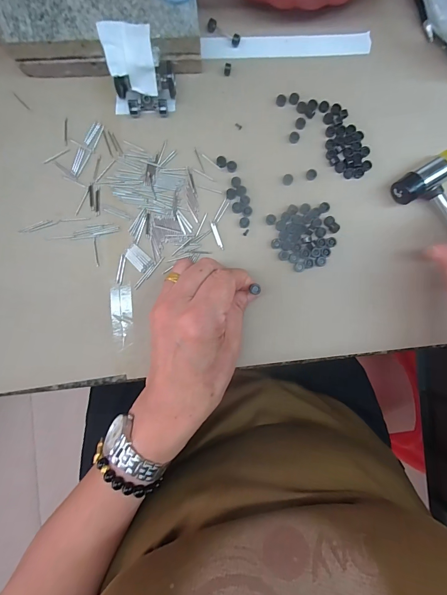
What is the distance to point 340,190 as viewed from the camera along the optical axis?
279 mm

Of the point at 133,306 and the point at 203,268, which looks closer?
the point at 203,268

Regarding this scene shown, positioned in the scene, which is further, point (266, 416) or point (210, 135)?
point (266, 416)

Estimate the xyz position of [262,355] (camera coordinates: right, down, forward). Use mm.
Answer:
(35, 50, 278)

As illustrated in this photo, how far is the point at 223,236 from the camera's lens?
27.5 centimetres

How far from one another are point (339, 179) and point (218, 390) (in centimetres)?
21.2

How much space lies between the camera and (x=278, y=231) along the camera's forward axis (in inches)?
10.82

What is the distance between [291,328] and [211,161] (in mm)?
164

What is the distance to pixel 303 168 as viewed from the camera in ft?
0.91

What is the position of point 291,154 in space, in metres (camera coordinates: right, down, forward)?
(0.062, -0.130, 0.276)

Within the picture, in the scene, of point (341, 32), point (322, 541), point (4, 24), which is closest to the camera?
point (322, 541)

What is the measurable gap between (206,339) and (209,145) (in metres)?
0.17

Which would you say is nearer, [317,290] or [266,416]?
[317,290]

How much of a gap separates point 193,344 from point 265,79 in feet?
0.79

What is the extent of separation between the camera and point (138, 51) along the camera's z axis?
239 millimetres

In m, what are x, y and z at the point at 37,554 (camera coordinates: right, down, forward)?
(-0.135, 0.188, 0.251)

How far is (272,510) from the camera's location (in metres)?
0.22

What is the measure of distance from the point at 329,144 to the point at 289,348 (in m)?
0.19

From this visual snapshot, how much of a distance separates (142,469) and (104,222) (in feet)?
0.64

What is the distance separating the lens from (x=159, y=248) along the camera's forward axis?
27.2 centimetres

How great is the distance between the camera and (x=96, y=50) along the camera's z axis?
0.792 feet

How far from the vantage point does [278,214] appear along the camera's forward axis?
27.4 centimetres

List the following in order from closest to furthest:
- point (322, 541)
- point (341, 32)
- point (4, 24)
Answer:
1. point (322, 541)
2. point (4, 24)
3. point (341, 32)
